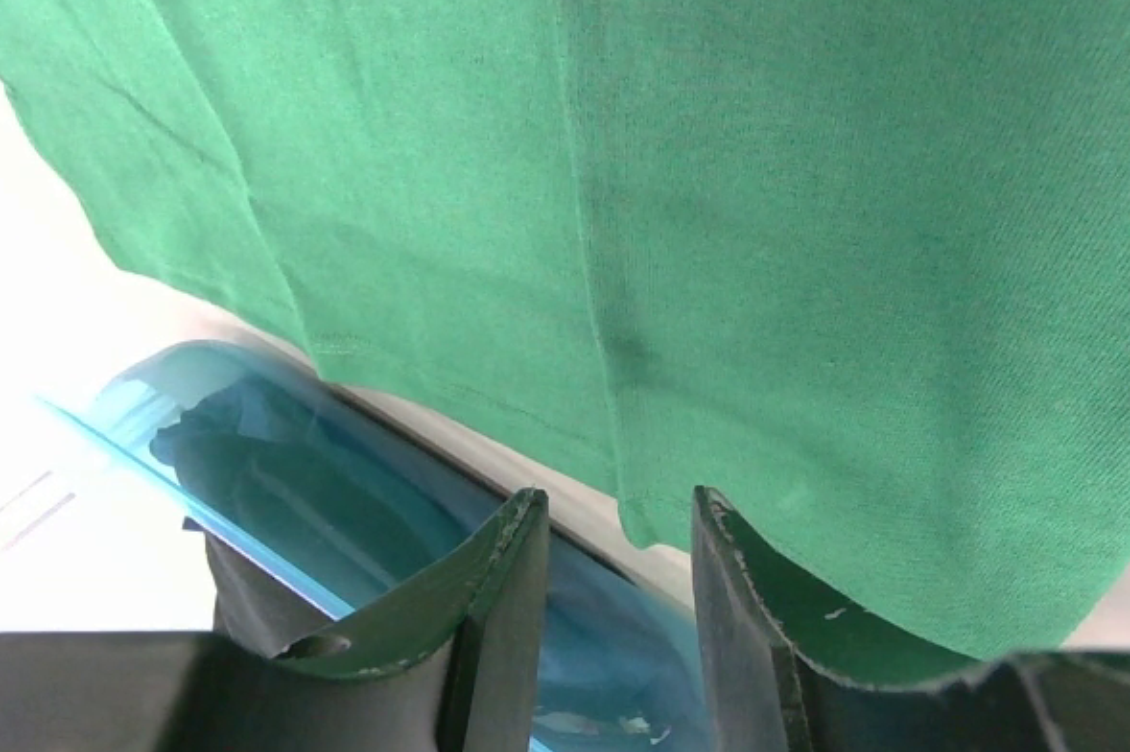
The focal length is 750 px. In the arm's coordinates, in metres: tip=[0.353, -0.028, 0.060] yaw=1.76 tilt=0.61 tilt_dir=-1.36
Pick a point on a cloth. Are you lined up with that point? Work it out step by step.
Cloth: pixel (825, 235)
Spot straight below the gripper: (712, 389)
Offset right in the picture ~ 0.016 m
Offset up in the picture ~ 0.049 m
Picture right, in the arm's axes = (cos(yaw), sin(yaw)) = (cos(1.76), sin(1.76)) = (-0.188, 0.982)
Picture up, in the arm's axes = (-sin(yaw), cos(yaw)) = (-0.982, -0.188)
Move = offset right * picture right + offset up * picture up = 0.016 * (-0.188, 0.982) + 0.049 * (-0.982, -0.188) = (-0.051, 0.007) m
Target = tip + move = (0.353, -0.028) + (-0.051, 0.007) = (0.302, -0.021) m
Distance to move = sqrt((-0.051)**2 + 0.007**2) = 0.051 m
Lined up (within 0.02 m)? 0.051 >= 0.02, so no
